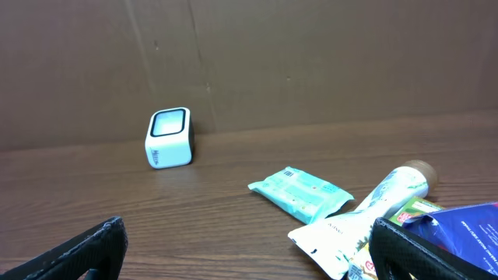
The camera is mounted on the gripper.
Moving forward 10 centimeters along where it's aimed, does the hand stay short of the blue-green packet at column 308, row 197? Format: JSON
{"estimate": true}
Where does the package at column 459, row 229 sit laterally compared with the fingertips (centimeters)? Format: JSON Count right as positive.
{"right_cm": 16.4}
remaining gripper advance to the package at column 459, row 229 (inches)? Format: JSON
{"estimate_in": 3.0}
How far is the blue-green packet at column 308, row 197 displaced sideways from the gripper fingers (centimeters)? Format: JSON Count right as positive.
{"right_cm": 8.5}
